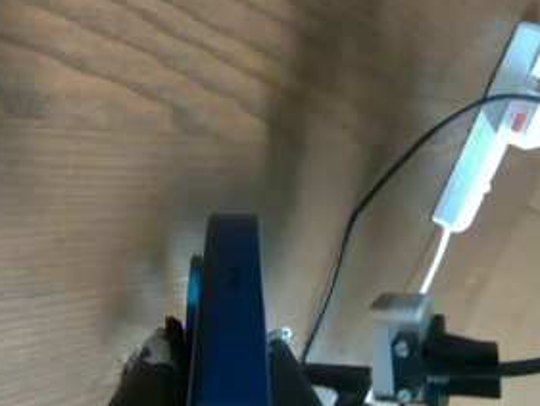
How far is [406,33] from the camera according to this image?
16.10 inches

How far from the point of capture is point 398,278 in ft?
2.092

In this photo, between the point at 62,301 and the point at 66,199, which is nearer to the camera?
the point at 66,199

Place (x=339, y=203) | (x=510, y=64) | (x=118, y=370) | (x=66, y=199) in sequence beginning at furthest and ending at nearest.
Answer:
(x=510, y=64)
(x=339, y=203)
(x=118, y=370)
(x=66, y=199)

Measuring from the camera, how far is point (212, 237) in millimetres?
95

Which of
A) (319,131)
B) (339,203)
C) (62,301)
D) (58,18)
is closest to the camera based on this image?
(58,18)

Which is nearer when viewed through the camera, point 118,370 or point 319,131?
point 118,370

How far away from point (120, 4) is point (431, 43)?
28.9 centimetres

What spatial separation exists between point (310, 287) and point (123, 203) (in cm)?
23.4

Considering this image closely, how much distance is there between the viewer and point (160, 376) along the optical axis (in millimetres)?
80

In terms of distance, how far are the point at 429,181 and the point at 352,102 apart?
0.701 ft

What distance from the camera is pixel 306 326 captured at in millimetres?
501

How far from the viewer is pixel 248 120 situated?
0.313 m

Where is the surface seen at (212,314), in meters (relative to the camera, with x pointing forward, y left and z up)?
(0.083, 0.008, -0.014)

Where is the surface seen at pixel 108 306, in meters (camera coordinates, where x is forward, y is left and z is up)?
(0.293, 0.076, -0.048)

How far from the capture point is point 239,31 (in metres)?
0.276

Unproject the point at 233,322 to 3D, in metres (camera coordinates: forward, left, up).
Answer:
(0.082, 0.005, -0.015)

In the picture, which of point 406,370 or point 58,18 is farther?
point 406,370

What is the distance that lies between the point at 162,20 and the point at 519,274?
0.877m

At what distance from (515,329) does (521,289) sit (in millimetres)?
61

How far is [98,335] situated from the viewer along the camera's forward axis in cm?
29.7

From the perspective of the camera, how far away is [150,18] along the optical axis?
0.759ft

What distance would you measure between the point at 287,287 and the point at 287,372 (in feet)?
1.176
